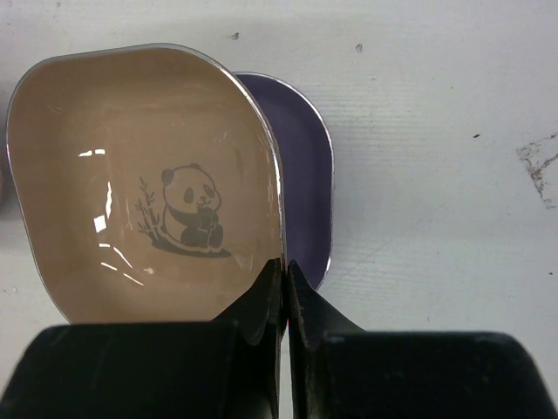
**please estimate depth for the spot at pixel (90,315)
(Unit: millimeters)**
179 mm.

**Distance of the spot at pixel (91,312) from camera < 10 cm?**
No.

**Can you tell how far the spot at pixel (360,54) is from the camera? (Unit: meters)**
0.205 m.

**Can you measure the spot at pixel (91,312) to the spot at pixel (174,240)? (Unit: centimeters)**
5.9 cm.

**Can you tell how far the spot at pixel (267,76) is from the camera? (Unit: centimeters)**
17.8 cm.

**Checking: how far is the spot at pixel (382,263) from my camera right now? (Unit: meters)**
0.229 m.

